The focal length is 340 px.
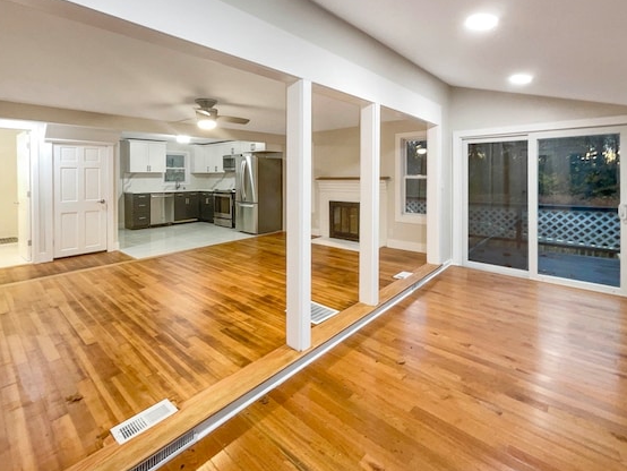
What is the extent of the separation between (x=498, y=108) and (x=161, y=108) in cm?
440

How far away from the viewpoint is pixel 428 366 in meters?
2.41

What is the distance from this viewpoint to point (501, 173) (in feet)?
15.4

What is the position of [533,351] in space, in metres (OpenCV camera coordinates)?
(1.61, 0.86, 2.62)

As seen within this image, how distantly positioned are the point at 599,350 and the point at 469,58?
8.58 ft

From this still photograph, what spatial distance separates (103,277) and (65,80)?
2.36 meters

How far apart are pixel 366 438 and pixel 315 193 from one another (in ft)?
19.4

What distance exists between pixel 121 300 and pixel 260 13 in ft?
9.95

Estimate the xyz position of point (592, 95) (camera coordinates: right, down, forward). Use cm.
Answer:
(271, -136, 352)

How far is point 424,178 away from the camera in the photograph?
19.0ft

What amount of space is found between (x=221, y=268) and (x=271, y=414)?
318 cm

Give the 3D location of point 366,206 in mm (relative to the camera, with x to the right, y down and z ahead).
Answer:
(471, -263, 3162)

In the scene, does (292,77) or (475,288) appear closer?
(292,77)

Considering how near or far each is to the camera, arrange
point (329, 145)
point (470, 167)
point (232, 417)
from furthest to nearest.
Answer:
point (329, 145), point (470, 167), point (232, 417)

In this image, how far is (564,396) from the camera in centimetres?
210

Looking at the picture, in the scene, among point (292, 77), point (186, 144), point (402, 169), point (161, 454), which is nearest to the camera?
point (161, 454)

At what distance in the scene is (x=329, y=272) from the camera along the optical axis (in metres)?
4.64

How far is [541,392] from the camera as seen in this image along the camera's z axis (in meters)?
2.14

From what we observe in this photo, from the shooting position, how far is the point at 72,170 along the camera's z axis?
5479 mm

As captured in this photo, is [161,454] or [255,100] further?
[255,100]

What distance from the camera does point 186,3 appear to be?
5.31ft

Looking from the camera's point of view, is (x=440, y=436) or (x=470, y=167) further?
(x=470, y=167)

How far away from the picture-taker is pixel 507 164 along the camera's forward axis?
4.64 metres
